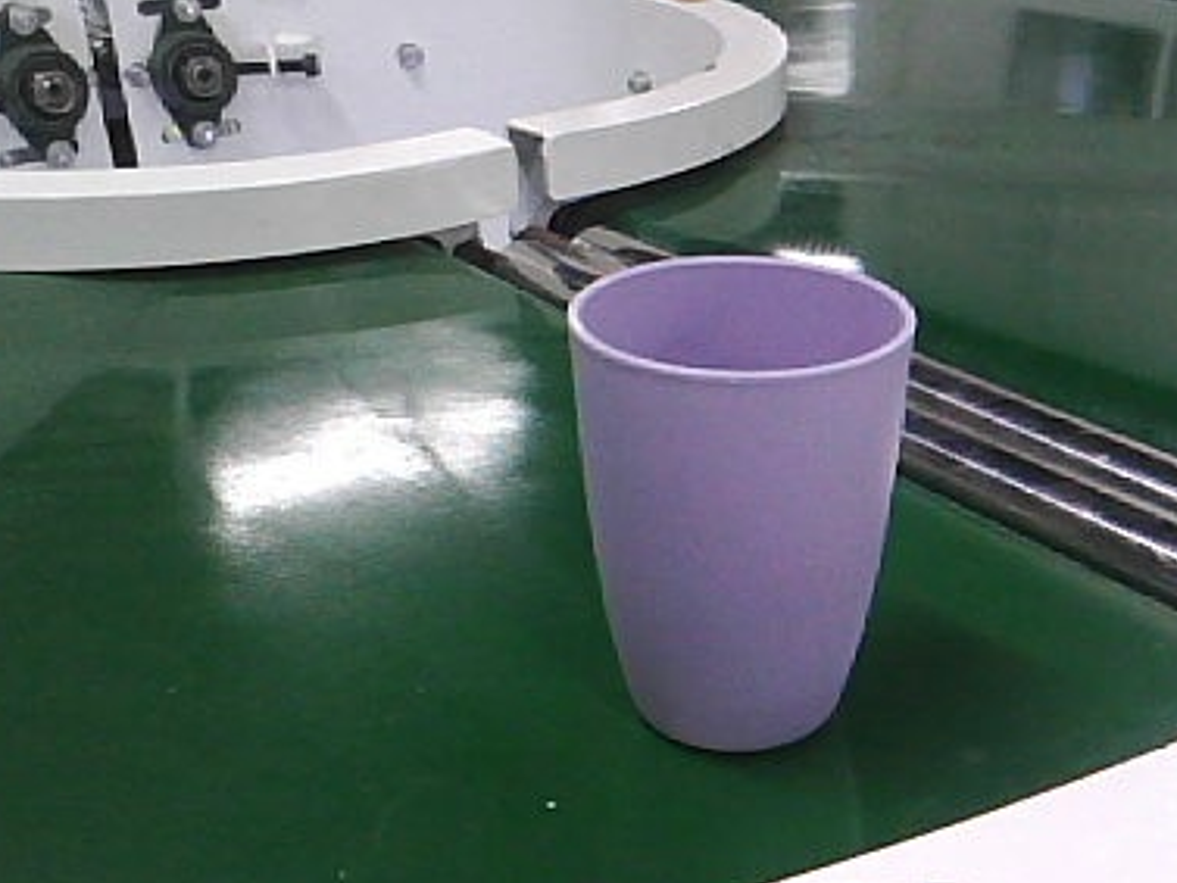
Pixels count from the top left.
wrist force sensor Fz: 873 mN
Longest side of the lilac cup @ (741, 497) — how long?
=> 12.0 cm
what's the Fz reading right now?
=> The wrist sensor's Fz reads 873 mN.
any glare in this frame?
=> Yes, there's a bright white reflection on the glossy green surface, left of centre.
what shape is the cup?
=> It's a round, handleless tumbler that's wider at the rim and tapers toward the base.
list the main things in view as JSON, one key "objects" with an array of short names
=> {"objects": ["cup", "green conveyor belt", "metal rollers", "curved white rail", "black bearing mounts", "bolts"]}
